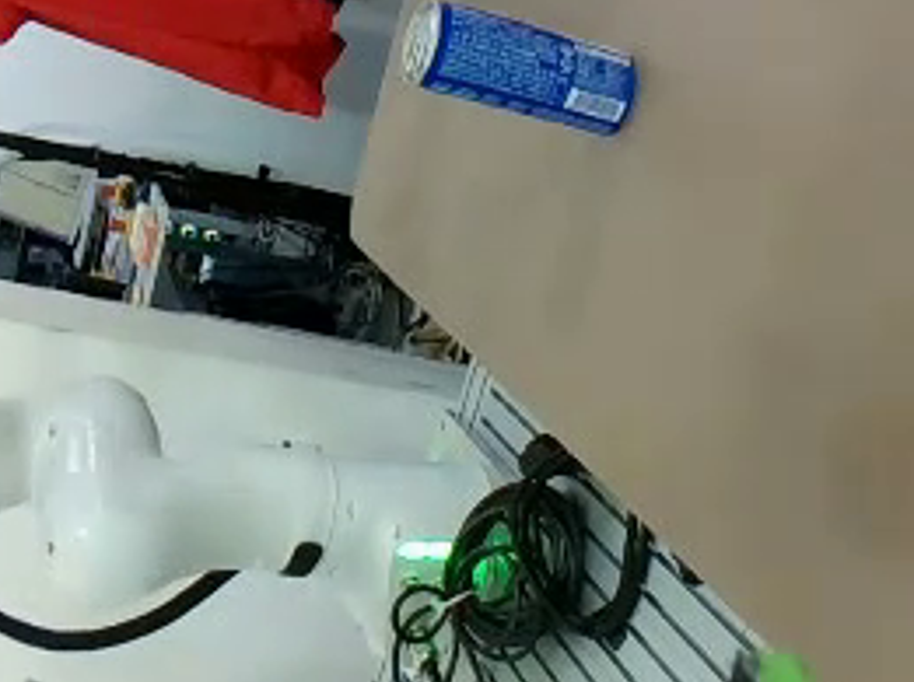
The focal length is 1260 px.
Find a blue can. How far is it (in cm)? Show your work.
Position in the image: (467, 54)
Opposite edges: (408, 38), (632, 96)
Apparent size = sqrt((632 - 408)^2 + (96 - 38)^2) = 231 px
Actual size: about 13.6 cm
Distance from the camera = focal length * actual size / apparent size = 1260 * 13.6 / 231 = 74.2 cm
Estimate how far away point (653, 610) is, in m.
0.871
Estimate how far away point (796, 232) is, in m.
0.571
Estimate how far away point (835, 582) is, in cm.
50.4
